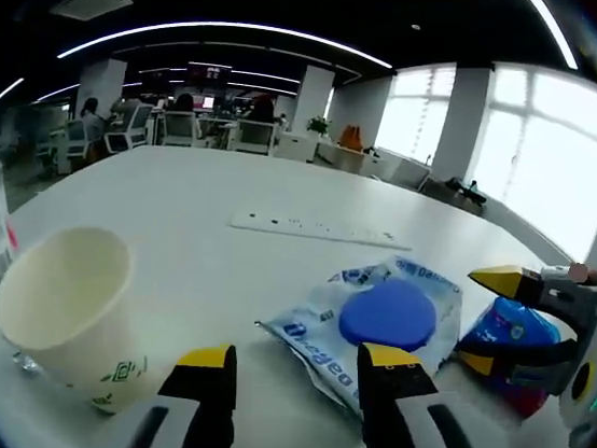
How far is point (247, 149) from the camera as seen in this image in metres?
2.46

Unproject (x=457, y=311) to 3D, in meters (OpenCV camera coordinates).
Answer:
(0.158, 0.085, 0.173)

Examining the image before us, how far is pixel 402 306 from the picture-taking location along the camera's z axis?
0.18m

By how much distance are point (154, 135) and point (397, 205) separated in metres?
2.81

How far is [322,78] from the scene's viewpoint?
449.7 cm

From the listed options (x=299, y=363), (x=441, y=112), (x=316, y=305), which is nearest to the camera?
(x=299, y=363)

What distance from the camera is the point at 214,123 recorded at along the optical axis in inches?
101.63

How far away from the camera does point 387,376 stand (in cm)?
6.8

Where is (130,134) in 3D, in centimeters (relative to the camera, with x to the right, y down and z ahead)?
(-186.6, -103.8, 188.8)

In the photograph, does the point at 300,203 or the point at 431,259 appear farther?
the point at 300,203

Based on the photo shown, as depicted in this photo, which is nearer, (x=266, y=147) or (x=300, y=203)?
(x=300, y=203)

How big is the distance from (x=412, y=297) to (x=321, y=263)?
11.1 cm

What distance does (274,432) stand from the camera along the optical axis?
0.09 m

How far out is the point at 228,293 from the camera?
0.618 feet

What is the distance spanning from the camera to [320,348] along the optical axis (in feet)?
0.44

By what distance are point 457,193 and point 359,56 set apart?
3.46 metres

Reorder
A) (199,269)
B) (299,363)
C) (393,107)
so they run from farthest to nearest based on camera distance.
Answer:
(393,107), (199,269), (299,363)

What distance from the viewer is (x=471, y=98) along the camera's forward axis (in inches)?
74.56

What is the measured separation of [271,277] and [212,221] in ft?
0.43

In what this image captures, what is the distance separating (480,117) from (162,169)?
9.833ft

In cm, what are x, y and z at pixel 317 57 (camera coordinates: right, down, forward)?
(37.5, -366.6, 401.2)

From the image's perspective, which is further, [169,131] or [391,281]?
[169,131]
